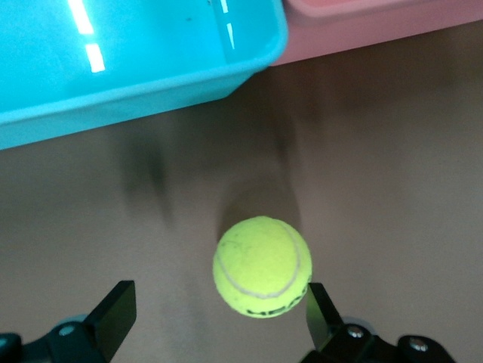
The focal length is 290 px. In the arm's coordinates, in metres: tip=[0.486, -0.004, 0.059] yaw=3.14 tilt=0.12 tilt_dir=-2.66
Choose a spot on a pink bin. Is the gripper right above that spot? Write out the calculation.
Pink bin: at (324, 26)
Going straight down, the gripper lands at: (223, 282)
Error right in the picture ~ 0.051 m
Error up in the picture ~ 0.137 m
Picture right, in the arm's axes = (cos(yaw), sin(yaw)) = (cos(3.14), sin(3.14)) = (-1.000, 0.002)
Picture up, in the arm's axes = (-sin(yaw), cos(yaw)) = (-0.002, -1.000)
Move = error right * picture right + error up * picture up = 0.051 * (-1.000, 0.002) + 0.137 * (-0.002, -1.000) = (-0.051, -0.137) m
Target = tip + move = (0.486, -0.004) + (-0.051, -0.137) = (0.435, -0.141) m
Distance to move = sqrt((-0.051)**2 + (-0.137)**2) = 0.146 m
Lined up (within 0.02 m)? 0.146 >= 0.02, so no
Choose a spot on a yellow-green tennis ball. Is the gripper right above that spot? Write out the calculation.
Yellow-green tennis ball: at (262, 261)
Going straight down, the gripper lands at: (223, 282)
Error right in the picture ~ 0.023 m
Error up in the picture ~ 0.013 m
Picture right, in the arm's axes = (cos(yaw), sin(yaw)) = (cos(3.14), sin(3.14)) = (-1.000, 0.002)
Picture up, in the arm's axes = (-sin(yaw), cos(yaw)) = (-0.002, -1.000)
Move = error right * picture right + error up * picture up = 0.023 * (-1.000, 0.002) + 0.013 * (-0.002, -1.000) = (-0.023, -0.013) m
Target = tip + move = (0.486, -0.004) + (-0.023, -0.013) = (0.463, -0.017) m
Distance to move = sqrt((-0.023)**2 + (-0.013)**2) = 0.026 m
Lined up (within 0.02 m)? 0.026 >= 0.02, so no
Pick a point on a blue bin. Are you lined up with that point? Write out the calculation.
Blue bin: at (87, 64)
Going straight down, the gripper lands at: (223, 282)
Error right in the picture ~ -0.090 m
Error up in the picture ~ 0.142 m
Picture right, in the arm's axes = (cos(yaw), sin(yaw)) = (cos(3.14), sin(3.14)) = (-1.000, 0.002)
Picture up, in the arm's axes = (-sin(yaw), cos(yaw)) = (-0.002, -1.000)
Move = error right * picture right + error up * picture up = -0.090 * (-1.000, 0.002) + 0.142 * (-0.002, -1.000) = (0.090, -0.142) m
Target = tip + move = (0.486, -0.004) + (0.090, -0.142) = (0.576, -0.146) m
Distance to move = sqrt(0.090**2 + (-0.142)**2) = 0.168 m
Lined up (within 0.02 m)? 0.168 >= 0.02, so no
